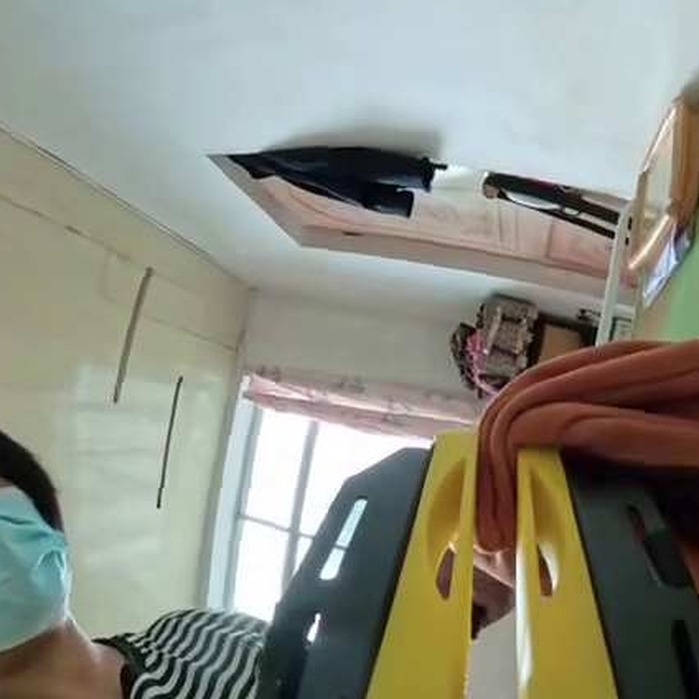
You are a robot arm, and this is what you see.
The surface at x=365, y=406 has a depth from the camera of 3.74m.
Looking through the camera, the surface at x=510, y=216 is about 2.01m away.
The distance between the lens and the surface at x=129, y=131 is 1.88m.
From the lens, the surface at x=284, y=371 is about 4.03m away.
